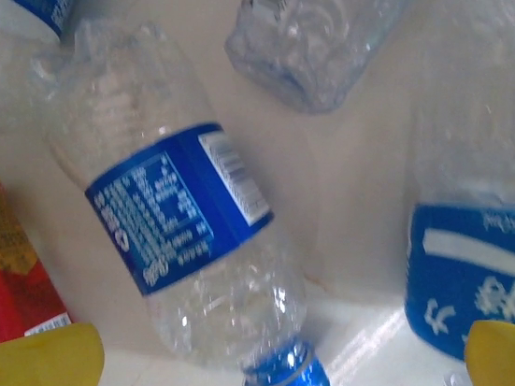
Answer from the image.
**Question:** Which horizontal direction in the camera image points from the blue-label bottle seen at (183, 224) toward the big blue label seen at (491, 272): left or right?
**Answer:** right

**Question:** If a laser pointer's dot moved from the blue-label bottle seen at (183, 224) to the big blue label seen at (491, 272) on a screen displaying this picture, would it travel right or left?
**Answer:** right

